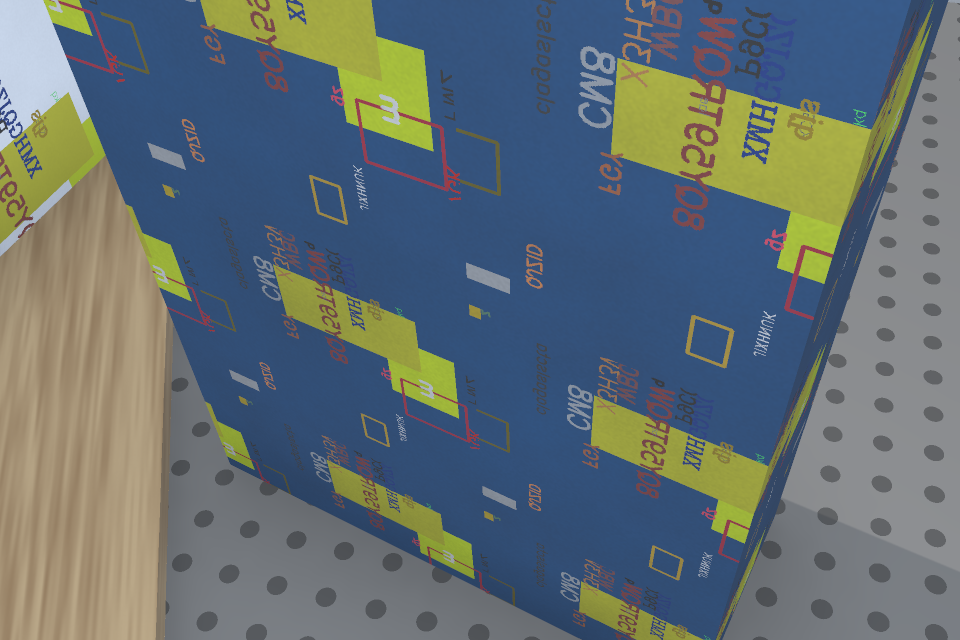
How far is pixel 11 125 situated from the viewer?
1.166 feet

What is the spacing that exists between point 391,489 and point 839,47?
7.06 inches

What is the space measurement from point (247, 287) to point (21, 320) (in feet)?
0.502

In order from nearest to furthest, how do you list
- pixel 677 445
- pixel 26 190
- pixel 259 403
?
pixel 677 445 < pixel 259 403 < pixel 26 190

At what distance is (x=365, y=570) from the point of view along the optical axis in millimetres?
293

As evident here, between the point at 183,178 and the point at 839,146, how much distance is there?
5.36 inches

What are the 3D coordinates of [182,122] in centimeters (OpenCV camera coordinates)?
(-5.8, -3.8, 20.2)

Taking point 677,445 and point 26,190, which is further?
point 26,190

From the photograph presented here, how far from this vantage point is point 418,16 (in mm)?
152

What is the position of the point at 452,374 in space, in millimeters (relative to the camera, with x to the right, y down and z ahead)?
(-6, 11, 216)

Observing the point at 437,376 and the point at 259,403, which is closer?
the point at 437,376

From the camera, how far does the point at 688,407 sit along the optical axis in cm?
18.4

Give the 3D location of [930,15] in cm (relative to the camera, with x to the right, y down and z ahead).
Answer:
(6.4, -4.3, 14.8)

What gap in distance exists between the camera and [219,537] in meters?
0.302

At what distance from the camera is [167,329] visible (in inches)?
13.63

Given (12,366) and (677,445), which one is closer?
(677,445)

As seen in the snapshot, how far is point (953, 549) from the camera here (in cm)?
29.0

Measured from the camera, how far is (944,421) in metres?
0.318

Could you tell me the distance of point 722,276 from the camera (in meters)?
0.158

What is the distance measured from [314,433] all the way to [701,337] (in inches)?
5.17

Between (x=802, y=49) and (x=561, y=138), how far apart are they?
4.0cm

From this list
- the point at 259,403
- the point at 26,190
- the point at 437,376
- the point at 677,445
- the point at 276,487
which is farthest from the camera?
the point at 26,190
